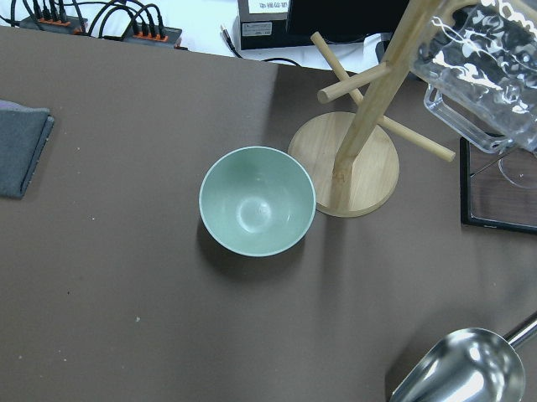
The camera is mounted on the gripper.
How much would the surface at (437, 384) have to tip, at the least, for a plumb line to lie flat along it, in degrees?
86°

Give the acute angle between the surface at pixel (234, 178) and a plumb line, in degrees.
38°

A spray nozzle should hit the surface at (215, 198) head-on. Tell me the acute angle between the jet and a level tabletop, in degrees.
33°

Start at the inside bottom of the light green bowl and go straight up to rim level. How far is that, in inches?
1.9 inches

